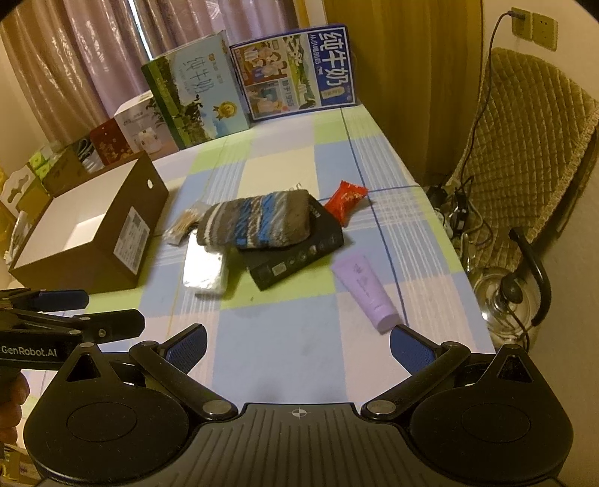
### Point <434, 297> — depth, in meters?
Close to 0.307 m.

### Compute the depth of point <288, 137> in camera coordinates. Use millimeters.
600 mm or so.

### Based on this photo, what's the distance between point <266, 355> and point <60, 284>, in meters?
Around 0.384 m.

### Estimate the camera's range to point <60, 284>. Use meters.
It's roughly 0.350 m from the lens.

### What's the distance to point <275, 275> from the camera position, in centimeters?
About 35.0 cm from the camera.

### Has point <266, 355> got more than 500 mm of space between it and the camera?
No.

